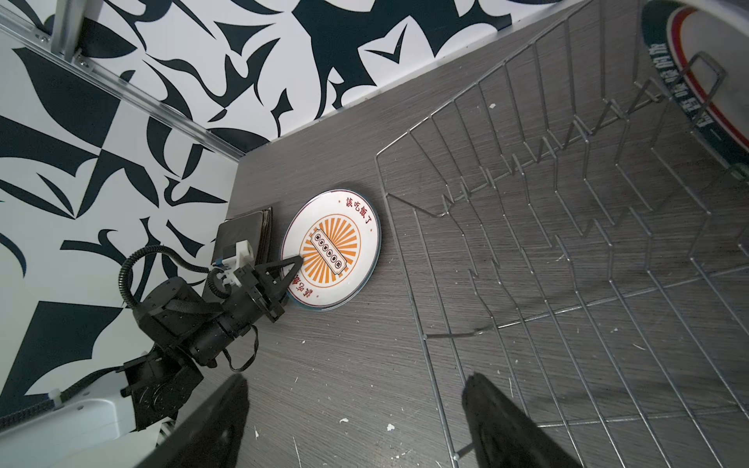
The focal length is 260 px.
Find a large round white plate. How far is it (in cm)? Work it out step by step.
Position in the image: (334, 234)
Endpoints: (307, 305), (354, 192)
Apparent size = sqrt((354 - 307)^2 + (305 - 192)^2) = 122 px
Physical size: about 19.8 cm
Depth = focal length * physical size / apparent size = 260 * 19.8 / 122 = 42.2 cm
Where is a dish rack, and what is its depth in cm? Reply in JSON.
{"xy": [568, 208], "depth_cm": 27.4}
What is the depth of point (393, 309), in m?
0.37
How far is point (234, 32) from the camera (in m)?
0.49
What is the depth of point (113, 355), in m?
0.61
